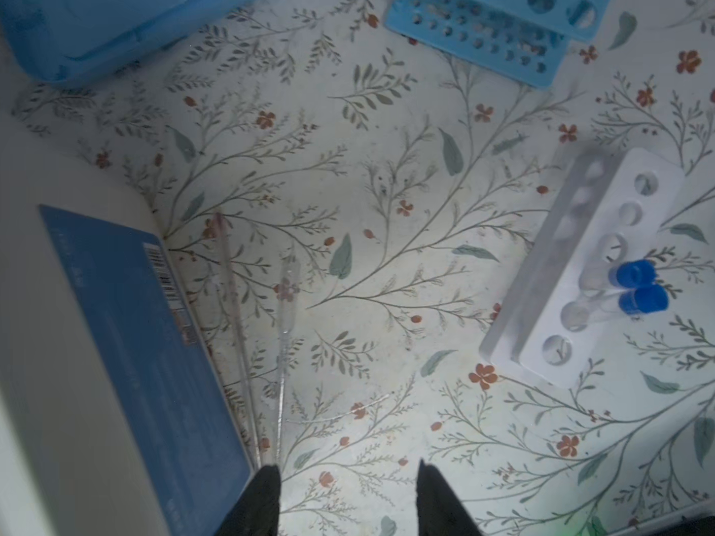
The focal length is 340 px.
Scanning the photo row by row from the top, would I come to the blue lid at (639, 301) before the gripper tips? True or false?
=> True.
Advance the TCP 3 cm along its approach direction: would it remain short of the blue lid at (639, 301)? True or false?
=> true
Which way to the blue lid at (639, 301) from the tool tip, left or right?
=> Right.
